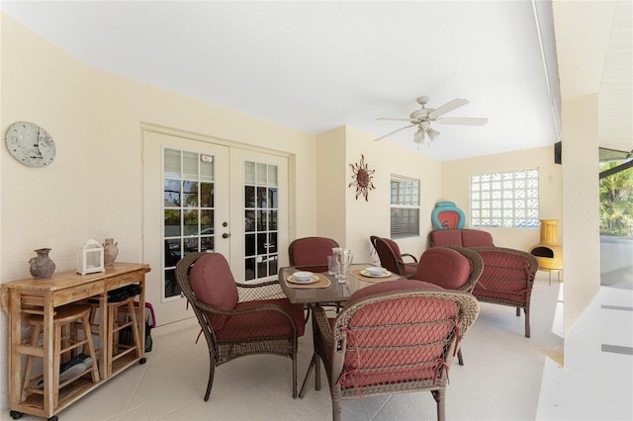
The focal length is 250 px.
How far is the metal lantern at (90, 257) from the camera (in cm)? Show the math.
Endpoints: (90, 239), (90, 274)
Actual size ≈ 27.0 cm
Size in the image = 274 − 239 = 35 px
Distance from the camera = focal length × actual size / size in the image = 250 × 27.0 / 35 = 192.9 cm
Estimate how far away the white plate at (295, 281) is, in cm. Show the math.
Endpoints: (286, 279), (319, 280)
Actual size ≈ 26.5 cm
Size in the image = √((319 − 286)² + (280 − 279)²) = 33 px
Distance from the camera = focal length × actual size / size in the image = 250 × 26.5 / 33 = 200.8 cm
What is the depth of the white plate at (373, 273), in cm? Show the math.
Endpoints: (359, 273), (391, 273)
Actual size ≈ 27.4 cm
Size in the image = 391 − 359 = 32 px
Distance from the camera = focal length × actual size / size in the image = 250 × 27.4 / 32 = 214.1 cm
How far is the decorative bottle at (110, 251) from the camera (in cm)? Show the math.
Endpoints: (109, 238), (112, 264)
Actual size ≈ 22.6 cm
Size in the image = √((112 − 109)² + (264 − 238)²) = 26 px
Distance from the camera = focal length × actual size / size in the image = 250 × 22.6 / 26 = 217.3 cm
